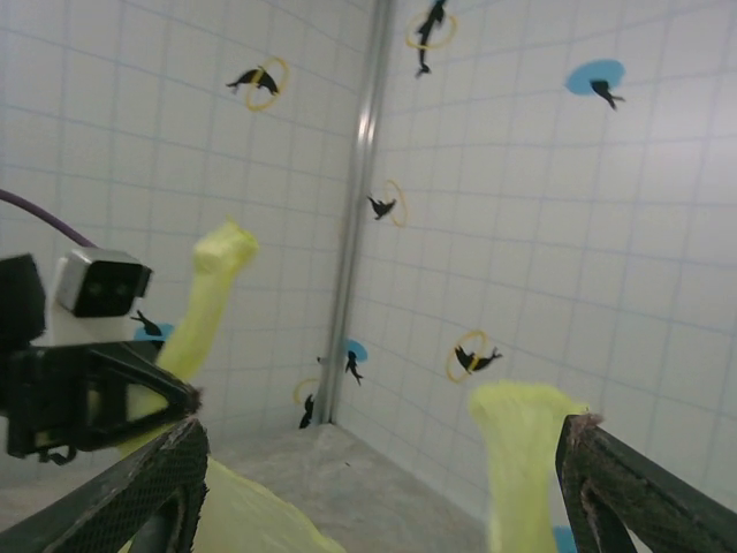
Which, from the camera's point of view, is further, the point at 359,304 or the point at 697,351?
the point at 359,304

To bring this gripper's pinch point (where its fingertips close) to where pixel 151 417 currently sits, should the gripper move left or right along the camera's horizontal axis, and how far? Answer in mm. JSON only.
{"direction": "left", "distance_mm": 138}

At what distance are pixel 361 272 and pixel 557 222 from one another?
17.51 inches

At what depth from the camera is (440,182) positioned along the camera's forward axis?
826 millimetres

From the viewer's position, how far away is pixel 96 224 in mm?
684

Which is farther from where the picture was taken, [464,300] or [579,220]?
[464,300]

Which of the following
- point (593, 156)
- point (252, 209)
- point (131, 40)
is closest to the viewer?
point (593, 156)

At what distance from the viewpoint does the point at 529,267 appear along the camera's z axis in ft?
2.257

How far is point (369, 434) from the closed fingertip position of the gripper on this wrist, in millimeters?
895

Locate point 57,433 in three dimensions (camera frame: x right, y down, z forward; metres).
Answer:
(-0.200, 0.099, 0.281)

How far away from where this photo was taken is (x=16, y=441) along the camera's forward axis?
265 mm

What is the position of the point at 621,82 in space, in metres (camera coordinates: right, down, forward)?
(0.334, -0.262, 0.599)

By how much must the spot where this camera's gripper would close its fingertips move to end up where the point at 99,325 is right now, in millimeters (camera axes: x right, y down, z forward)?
(-186, -2, 205)

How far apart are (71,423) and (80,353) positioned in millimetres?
46

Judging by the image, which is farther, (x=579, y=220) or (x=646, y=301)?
(x=579, y=220)

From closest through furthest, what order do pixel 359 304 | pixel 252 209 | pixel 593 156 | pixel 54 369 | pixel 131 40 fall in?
pixel 54 369
pixel 593 156
pixel 131 40
pixel 252 209
pixel 359 304

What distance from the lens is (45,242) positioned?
0.646 metres

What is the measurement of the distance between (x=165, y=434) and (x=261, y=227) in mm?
809

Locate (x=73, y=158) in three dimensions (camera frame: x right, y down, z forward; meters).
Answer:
(-0.438, -0.173, 0.651)

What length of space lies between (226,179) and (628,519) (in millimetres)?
820

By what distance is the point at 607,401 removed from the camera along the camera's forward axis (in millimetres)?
595

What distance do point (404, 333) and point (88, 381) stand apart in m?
0.646

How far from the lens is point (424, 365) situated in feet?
2.744

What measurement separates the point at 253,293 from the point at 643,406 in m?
0.665

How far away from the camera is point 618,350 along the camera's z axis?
1.925 feet

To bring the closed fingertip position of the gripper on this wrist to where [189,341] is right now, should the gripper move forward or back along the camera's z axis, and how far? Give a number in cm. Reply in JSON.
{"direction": "forward", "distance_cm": 18.0}

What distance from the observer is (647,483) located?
65 mm
